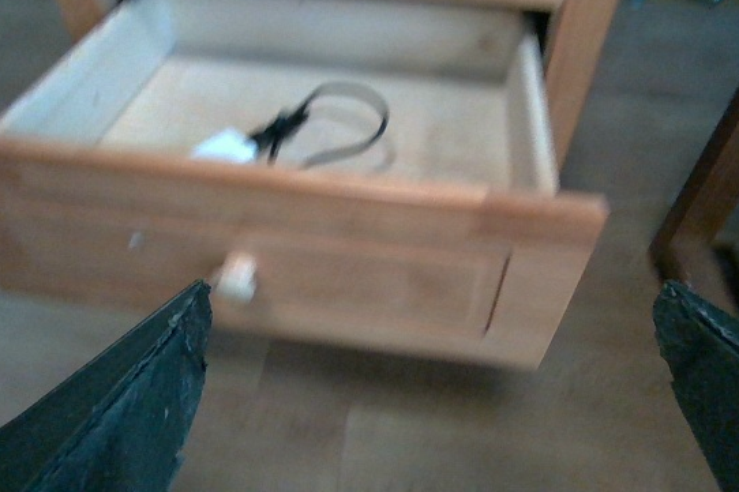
Sideways distance, fingertips to the round pale knob at (233,278), in cm? A rough figure will do. Say it as you would aloud.
left by nine centimetres
The gripper needs to line up with the drawer at (349,260); what side-to-side move does that take, in cm? A rough figure will do. Say it as you would aloud.
left by two centimetres
What distance along the pointing axis separates the jaws from the drawer at (349,260), in cm? A rough figure will do. Say it as you would aloud.
fifteen centimetres
Along the gripper's forward direction, how far do the fingertips have left to the round pale knob at (233,278), in cm? A rough figure will do. Say it as you would aloud.
fifteen centimetres
